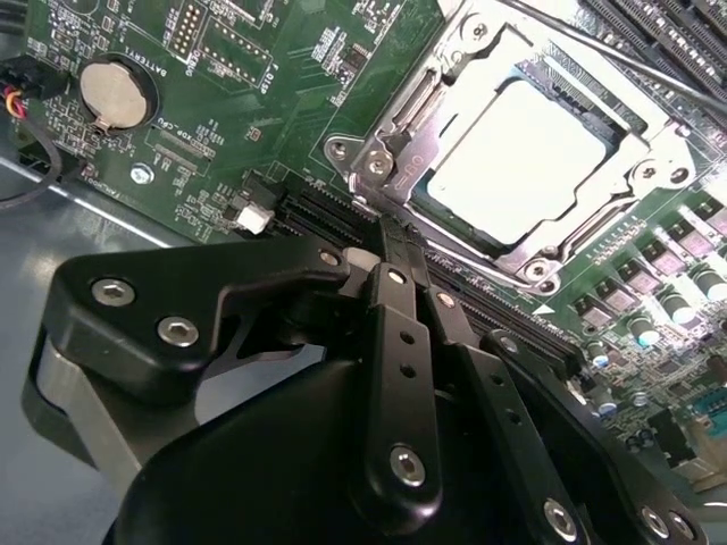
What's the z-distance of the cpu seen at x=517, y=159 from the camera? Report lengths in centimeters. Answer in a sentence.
The cpu seen at x=517, y=159 has a depth from the camera of 13.6 cm.
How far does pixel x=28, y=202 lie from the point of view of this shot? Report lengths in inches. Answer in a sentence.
Looking through the camera, pixel x=28, y=202 is about 5.7 in away.
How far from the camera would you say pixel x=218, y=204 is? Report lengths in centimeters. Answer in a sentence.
In camera coordinates, pixel x=218, y=204 has a depth of 16.1 cm.
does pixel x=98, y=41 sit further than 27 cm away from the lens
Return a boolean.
false
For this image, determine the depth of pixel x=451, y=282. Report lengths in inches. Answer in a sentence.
From the viewpoint of this photo, pixel x=451, y=282 is 6.7 in away.
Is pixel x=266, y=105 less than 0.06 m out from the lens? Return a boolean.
false
